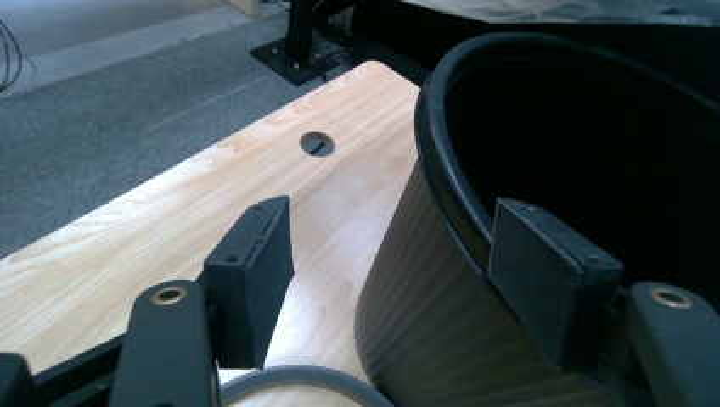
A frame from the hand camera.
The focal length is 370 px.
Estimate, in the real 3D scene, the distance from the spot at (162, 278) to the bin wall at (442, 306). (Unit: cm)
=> 28.9 centimeters
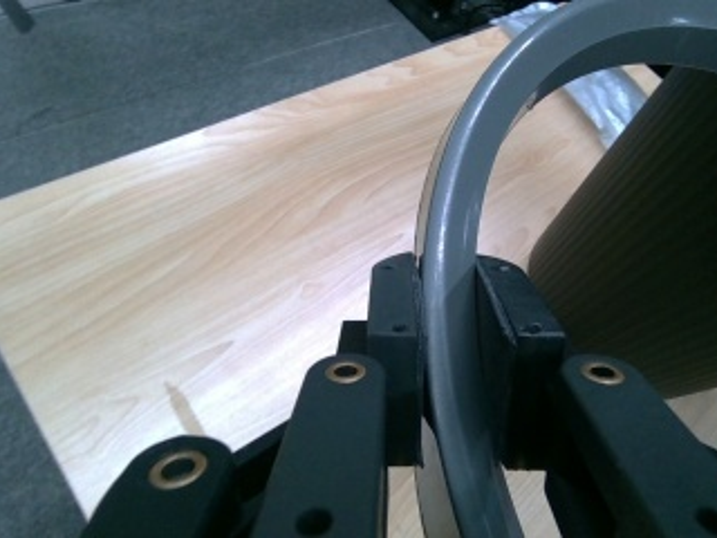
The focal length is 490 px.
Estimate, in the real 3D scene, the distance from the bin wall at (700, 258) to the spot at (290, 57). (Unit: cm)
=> 141.9 centimeters
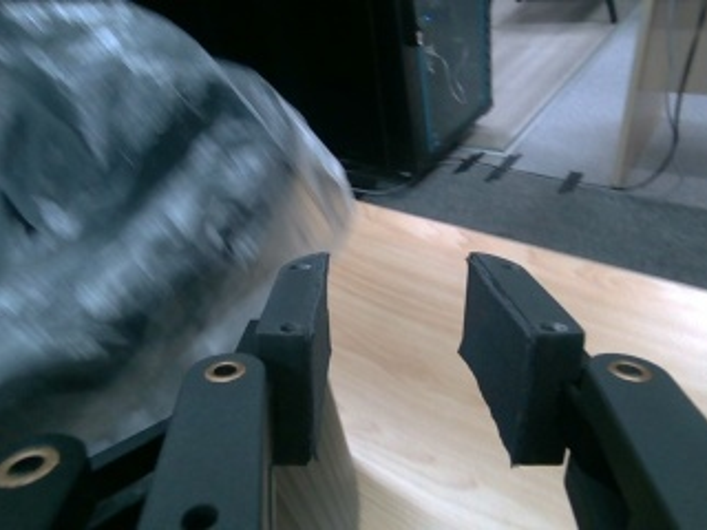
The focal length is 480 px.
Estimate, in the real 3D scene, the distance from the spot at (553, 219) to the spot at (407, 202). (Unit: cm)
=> 50.3 centimeters
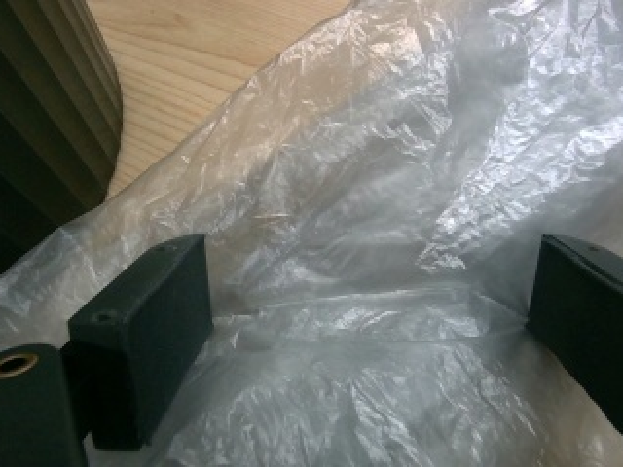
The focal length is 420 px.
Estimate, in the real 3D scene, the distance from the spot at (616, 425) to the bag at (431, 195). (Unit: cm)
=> 5.5 centimeters
